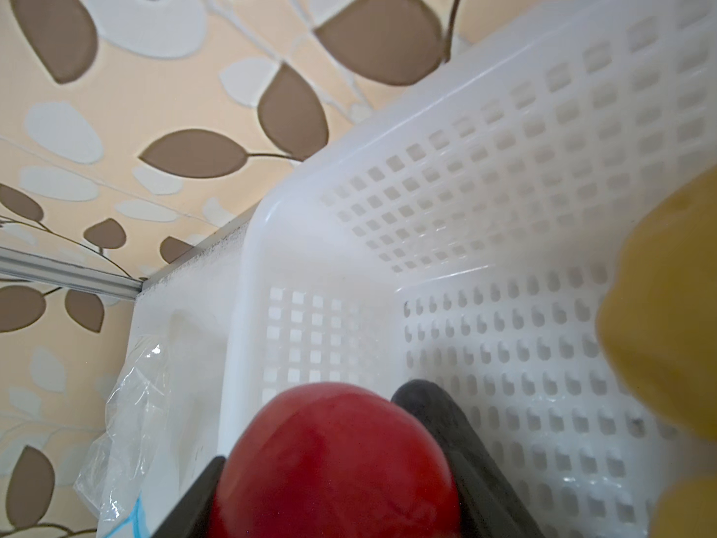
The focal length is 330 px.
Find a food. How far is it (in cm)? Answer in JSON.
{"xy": [337, 507], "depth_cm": 6.4}
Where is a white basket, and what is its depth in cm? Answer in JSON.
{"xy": [432, 248], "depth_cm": 19.5}
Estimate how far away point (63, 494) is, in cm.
55.2
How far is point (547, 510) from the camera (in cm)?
15.4
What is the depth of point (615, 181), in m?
0.139
